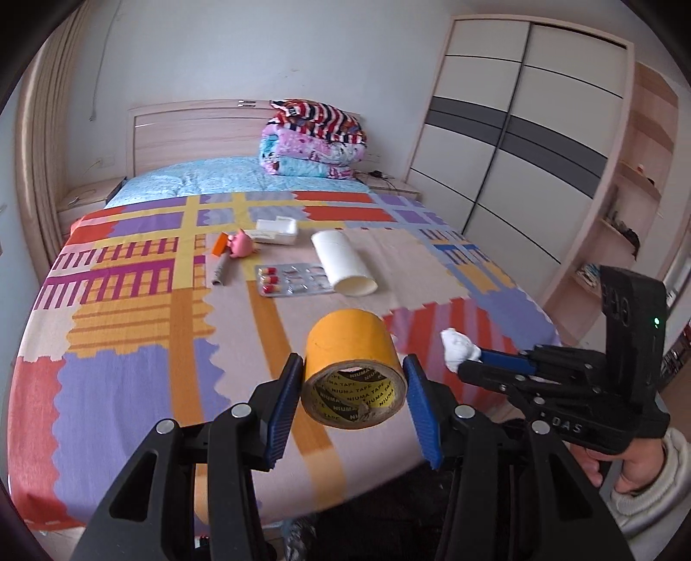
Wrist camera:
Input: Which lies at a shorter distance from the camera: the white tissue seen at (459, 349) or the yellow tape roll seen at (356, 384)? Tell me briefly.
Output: The closer one is the yellow tape roll.
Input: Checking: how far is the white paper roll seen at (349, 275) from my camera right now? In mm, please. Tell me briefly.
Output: 289 millimetres.
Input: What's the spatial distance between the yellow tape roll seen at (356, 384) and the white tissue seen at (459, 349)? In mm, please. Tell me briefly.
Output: About 97 millimetres, straight-line.
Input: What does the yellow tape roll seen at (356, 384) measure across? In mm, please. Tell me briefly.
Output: 41 millimetres
